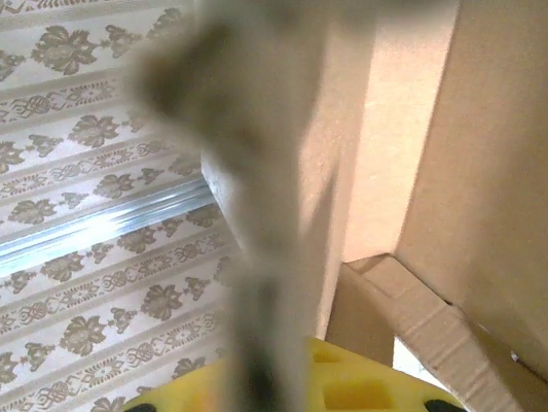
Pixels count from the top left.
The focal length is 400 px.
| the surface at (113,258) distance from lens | 75.0 centimetres |
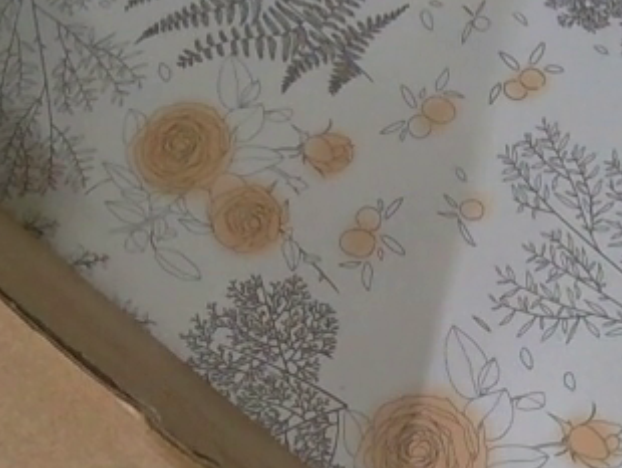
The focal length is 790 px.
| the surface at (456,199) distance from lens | 28.6 centimetres |
